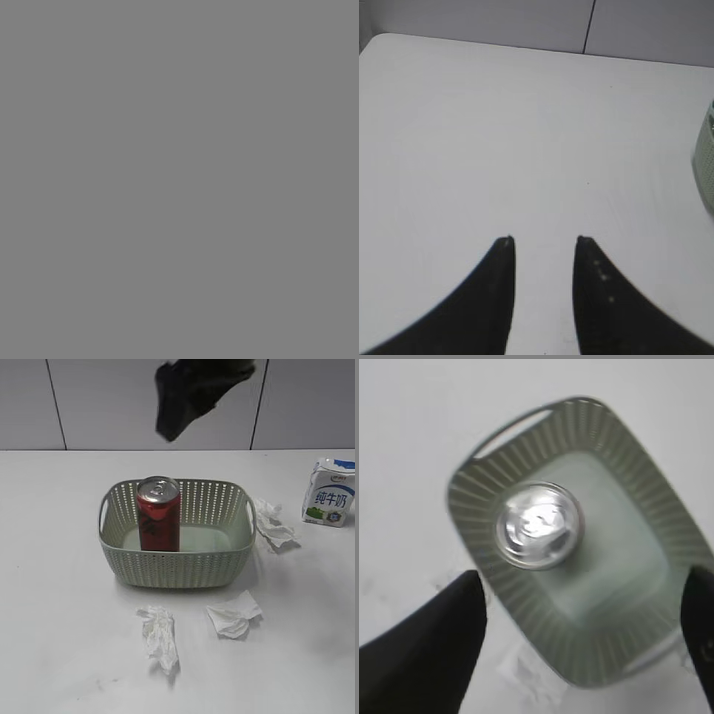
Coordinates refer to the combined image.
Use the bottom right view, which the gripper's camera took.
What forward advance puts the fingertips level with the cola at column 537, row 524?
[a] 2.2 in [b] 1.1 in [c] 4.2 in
c

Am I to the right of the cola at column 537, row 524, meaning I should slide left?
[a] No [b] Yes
b

